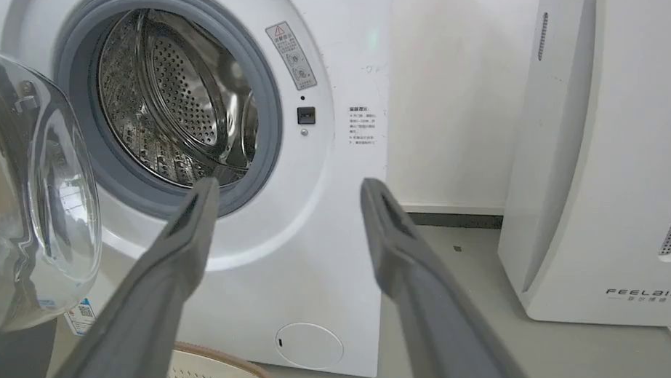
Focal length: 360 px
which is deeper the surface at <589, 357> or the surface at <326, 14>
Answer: The surface at <589, 357>.
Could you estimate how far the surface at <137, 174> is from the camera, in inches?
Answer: 22.1 inches.
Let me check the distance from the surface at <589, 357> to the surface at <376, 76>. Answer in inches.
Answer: 26.1 inches.
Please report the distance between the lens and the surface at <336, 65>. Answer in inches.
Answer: 15.4 inches.
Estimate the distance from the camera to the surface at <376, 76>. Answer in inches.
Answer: 15.5 inches.
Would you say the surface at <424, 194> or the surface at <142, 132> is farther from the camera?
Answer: The surface at <424, 194>.
